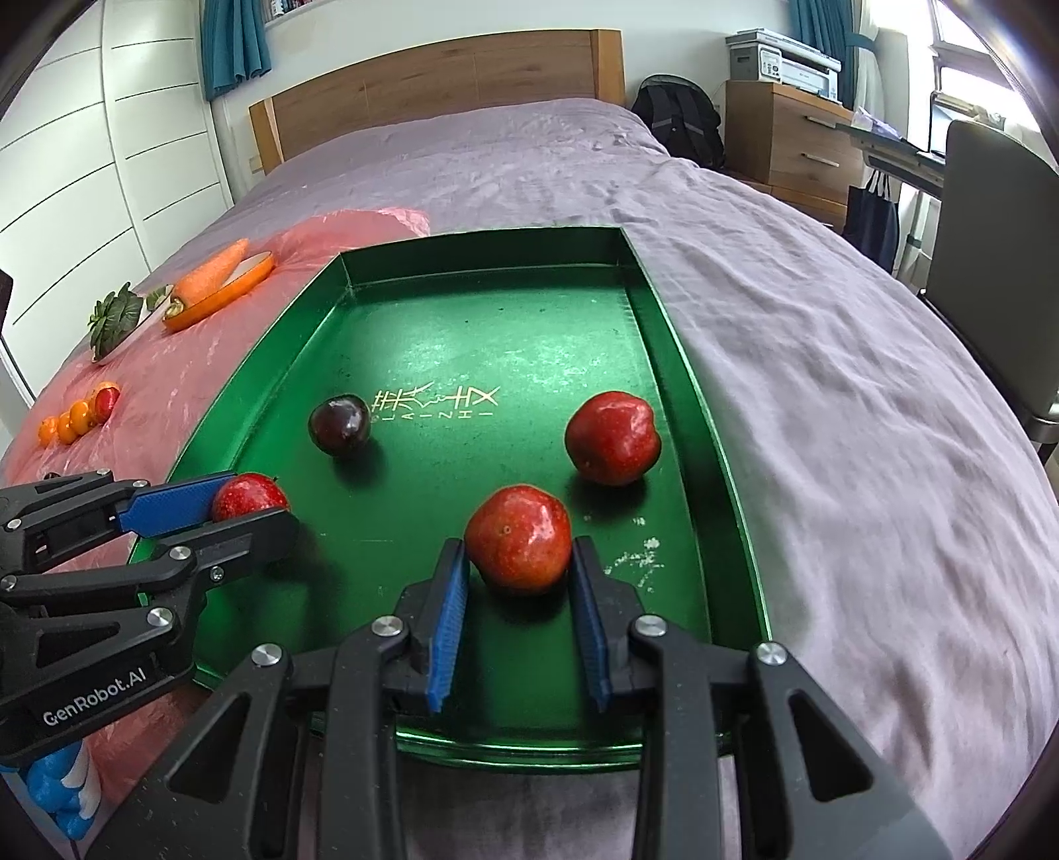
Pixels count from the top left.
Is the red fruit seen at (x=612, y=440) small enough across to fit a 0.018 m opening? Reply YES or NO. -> NO
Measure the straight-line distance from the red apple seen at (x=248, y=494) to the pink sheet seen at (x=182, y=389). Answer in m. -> From the red apple seen at (x=248, y=494) to the pink sheet seen at (x=182, y=389) it is 0.185 m.
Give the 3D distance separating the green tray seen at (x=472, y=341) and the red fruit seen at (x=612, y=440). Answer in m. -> The vector from the green tray seen at (x=472, y=341) to the red fruit seen at (x=612, y=440) has a length of 0.119 m.
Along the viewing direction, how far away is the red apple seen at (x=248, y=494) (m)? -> Looking through the camera, the red apple seen at (x=248, y=494) is about 0.125 m away.
